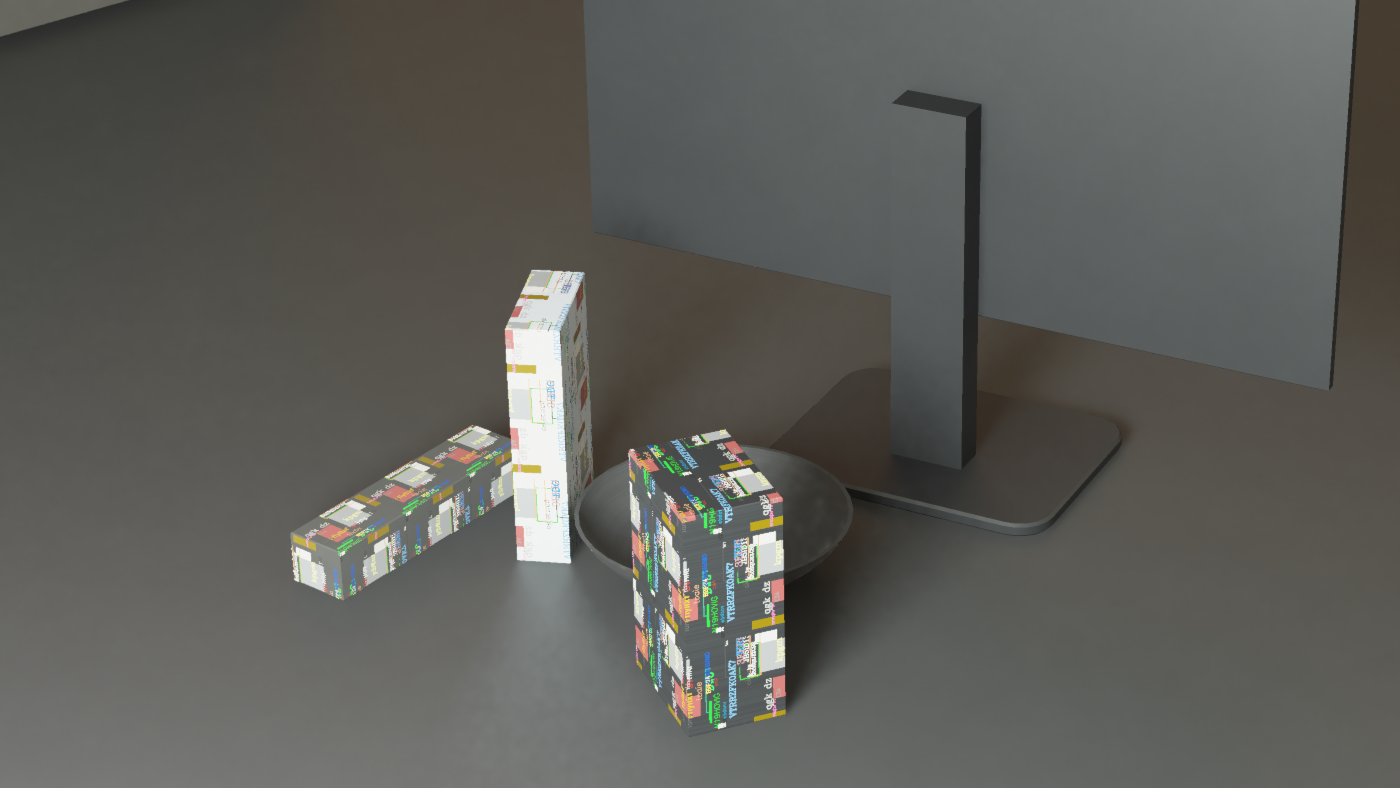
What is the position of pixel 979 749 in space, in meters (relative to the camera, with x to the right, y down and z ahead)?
(0.174, 0.221, 2.218)

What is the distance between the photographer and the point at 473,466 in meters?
2.471

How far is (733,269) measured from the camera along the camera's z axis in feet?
9.247

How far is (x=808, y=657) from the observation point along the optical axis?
2316mm

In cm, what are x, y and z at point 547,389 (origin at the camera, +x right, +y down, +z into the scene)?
(-10.1, -0.3, 236.4)

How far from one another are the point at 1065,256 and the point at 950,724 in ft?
1.185

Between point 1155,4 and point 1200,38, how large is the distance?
3.7cm

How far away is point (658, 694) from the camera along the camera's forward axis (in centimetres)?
228.1

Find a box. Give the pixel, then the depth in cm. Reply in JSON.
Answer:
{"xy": [708, 581], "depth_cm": 218.9}

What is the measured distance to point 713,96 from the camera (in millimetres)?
2504

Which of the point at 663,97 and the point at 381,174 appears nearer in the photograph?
the point at 663,97

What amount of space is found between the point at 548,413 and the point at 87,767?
0.387 m

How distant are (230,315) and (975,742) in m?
0.812

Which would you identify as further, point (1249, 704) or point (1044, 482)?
point (1044, 482)

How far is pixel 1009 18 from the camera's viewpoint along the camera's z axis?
7.748 ft

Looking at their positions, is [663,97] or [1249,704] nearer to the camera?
[1249,704]

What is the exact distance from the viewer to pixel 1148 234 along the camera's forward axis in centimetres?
238.2

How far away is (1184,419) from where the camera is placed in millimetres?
2585
